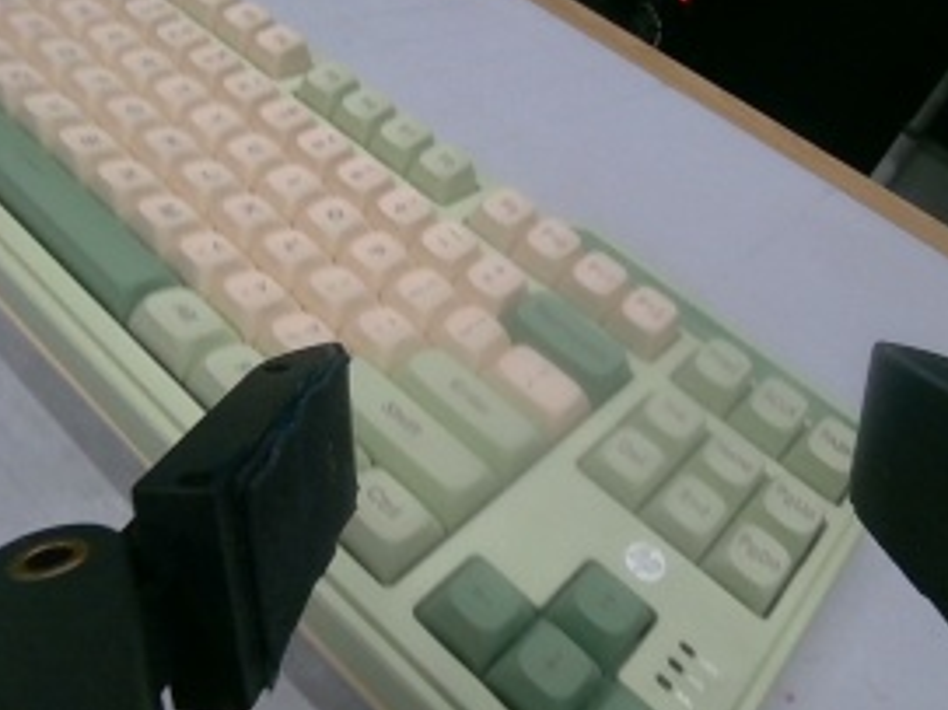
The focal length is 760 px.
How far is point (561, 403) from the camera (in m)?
0.20
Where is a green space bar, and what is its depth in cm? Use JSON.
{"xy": [68, 222], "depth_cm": 19.4}
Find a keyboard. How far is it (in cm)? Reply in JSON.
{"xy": [194, 197], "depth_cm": 21.7}
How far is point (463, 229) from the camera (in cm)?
23.0
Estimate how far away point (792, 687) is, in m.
0.20
